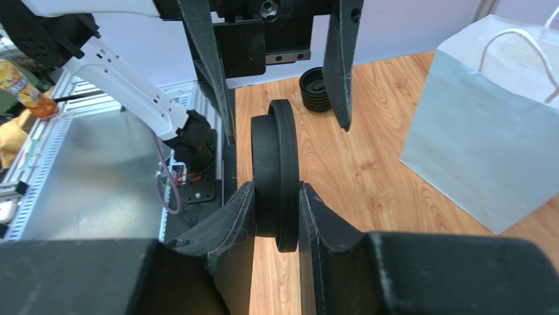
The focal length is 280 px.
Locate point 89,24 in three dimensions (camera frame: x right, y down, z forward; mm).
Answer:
(-280, -197, 419)

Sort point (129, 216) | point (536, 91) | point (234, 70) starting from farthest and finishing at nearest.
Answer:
point (129, 216), point (536, 91), point (234, 70)

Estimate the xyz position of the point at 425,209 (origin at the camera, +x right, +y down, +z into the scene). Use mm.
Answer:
(280, 99, 524)

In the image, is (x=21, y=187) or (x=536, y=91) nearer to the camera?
(x=536, y=91)

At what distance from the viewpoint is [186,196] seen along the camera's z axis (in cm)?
61.4

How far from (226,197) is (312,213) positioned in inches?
20.92

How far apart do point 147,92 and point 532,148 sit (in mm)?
567

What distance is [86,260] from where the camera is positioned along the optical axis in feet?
0.107

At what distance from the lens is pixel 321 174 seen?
603mm

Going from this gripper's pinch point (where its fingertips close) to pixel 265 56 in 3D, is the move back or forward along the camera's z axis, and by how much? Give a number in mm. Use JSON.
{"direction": "forward", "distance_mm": 96}

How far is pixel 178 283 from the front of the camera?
1.82 inches

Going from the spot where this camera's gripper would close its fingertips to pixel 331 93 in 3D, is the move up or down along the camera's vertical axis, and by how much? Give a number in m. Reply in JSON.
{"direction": "up", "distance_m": 0.068}

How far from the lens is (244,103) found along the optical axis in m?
0.763

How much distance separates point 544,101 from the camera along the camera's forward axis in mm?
301

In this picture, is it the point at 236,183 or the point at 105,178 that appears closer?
the point at 236,183

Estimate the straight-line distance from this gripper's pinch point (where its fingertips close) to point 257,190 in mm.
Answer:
17

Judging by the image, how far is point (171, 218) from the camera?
594 millimetres

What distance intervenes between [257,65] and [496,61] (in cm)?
30.4

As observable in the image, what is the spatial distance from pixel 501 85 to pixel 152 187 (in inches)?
25.74

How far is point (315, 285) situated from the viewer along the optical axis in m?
0.070

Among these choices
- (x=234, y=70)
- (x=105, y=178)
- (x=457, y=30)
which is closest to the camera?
(x=234, y=70)

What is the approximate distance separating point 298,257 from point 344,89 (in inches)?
15.27

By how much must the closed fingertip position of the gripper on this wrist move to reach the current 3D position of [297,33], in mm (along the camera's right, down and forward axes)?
(19, -122, 90)

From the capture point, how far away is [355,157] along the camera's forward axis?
2.014ft

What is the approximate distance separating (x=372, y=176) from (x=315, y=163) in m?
0.123

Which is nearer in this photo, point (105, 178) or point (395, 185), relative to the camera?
point (395, 185)

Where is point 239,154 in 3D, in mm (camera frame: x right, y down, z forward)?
(-87, -4, 668)
